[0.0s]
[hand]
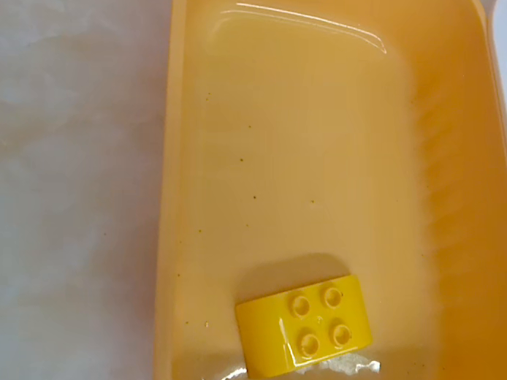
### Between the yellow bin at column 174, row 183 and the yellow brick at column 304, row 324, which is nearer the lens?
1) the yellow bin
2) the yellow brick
1

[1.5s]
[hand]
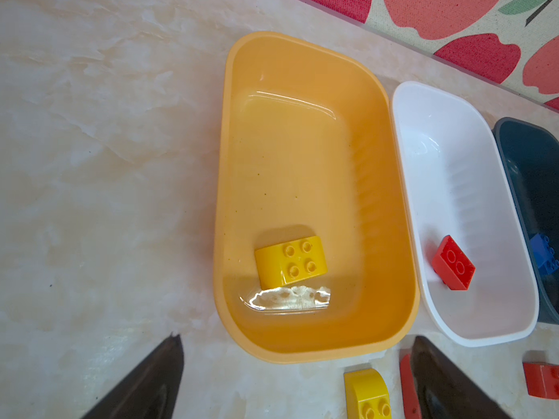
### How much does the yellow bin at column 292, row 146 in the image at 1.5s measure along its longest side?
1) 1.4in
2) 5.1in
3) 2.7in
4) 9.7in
4

